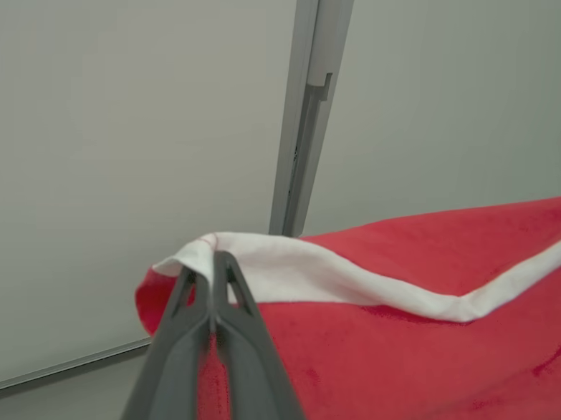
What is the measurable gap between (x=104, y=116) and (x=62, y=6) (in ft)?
0.316

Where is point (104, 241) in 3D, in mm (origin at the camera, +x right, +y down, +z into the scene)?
(-216, 38, 406)

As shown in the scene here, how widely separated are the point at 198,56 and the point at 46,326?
397mm

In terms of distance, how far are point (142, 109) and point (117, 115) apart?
0.083 ft

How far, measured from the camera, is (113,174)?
36.4 cm

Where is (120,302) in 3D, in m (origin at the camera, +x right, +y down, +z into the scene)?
(-0.228, 0.133, 0.469)

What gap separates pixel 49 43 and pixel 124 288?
0.314 meters

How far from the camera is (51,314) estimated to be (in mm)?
419

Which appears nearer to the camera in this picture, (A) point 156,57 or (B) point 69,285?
(A) point 156,57

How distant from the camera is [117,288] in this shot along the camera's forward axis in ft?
1.495

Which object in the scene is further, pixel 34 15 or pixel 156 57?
pixel 156 57

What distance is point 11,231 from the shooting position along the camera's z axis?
0.338 m

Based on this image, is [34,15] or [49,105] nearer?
[34,15]

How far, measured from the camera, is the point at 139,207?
0.401 meters

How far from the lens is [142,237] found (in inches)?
16.84

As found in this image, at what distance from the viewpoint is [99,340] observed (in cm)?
47.8

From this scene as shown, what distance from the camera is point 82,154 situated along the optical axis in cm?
33.6
